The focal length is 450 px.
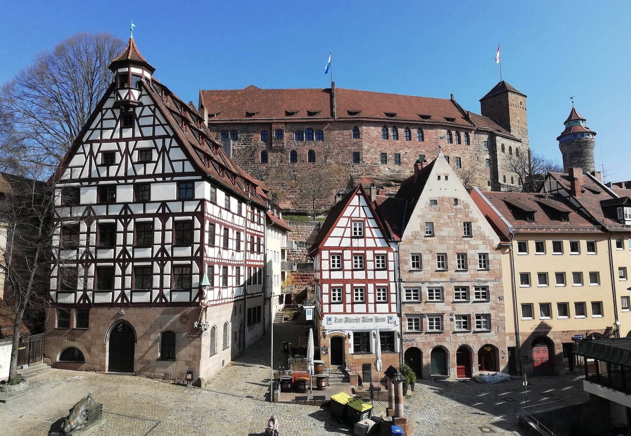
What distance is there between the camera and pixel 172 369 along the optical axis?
70.1 feet

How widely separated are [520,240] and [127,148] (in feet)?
77.3

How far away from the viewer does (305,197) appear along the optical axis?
57.7 metres

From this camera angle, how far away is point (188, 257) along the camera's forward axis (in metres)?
22.0

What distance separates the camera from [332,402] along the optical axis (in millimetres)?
18875

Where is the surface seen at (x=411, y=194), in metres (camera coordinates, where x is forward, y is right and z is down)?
(29.34, 6.18, -1.52)

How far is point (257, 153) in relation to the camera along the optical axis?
58531mm

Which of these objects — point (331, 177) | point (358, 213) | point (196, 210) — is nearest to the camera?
point (196, 210)

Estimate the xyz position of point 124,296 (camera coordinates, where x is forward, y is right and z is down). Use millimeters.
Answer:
(21984, -9244, 3801)

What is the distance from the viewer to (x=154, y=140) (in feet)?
75.6

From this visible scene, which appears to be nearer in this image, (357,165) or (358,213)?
(358,213)

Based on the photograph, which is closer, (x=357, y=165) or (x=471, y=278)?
(x=471, y=278)

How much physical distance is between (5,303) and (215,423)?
13093mm

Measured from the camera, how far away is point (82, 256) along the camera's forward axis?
22.6 meters

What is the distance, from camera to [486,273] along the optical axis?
27062 mm

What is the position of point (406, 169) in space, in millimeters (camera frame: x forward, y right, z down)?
(59969, 11997, -6421)

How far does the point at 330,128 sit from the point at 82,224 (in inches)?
1596

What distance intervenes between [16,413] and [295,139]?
4620 centimetres

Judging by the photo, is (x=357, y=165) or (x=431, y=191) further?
(x=357, y=165)

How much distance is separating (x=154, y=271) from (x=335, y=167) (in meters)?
39.3

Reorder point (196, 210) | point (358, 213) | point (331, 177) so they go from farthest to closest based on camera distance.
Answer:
point (331, 177) → point (358, 213) → point (196, 210)

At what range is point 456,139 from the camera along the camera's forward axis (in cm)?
6288

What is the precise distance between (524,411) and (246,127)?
1818 inches
